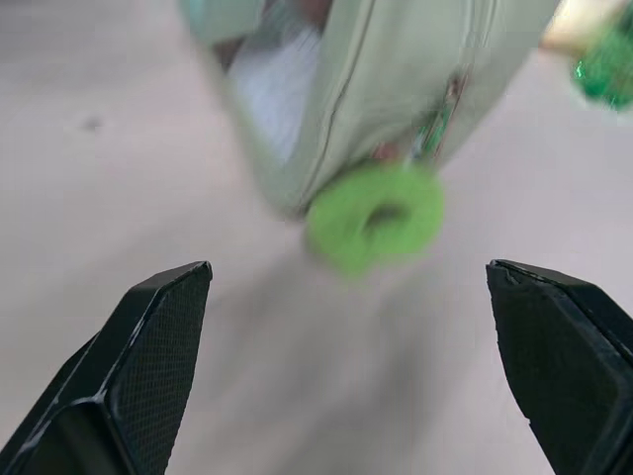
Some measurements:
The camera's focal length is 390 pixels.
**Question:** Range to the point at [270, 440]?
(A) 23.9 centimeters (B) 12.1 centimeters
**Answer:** B

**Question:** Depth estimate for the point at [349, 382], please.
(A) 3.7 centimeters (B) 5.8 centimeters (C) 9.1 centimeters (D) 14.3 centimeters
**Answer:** D

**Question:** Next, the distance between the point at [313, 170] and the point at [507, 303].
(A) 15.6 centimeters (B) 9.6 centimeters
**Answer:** B

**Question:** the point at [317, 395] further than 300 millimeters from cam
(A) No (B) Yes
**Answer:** A

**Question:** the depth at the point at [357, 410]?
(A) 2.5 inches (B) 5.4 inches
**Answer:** B

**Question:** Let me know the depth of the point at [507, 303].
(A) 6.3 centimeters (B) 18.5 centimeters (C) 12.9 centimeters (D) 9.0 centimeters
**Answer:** D

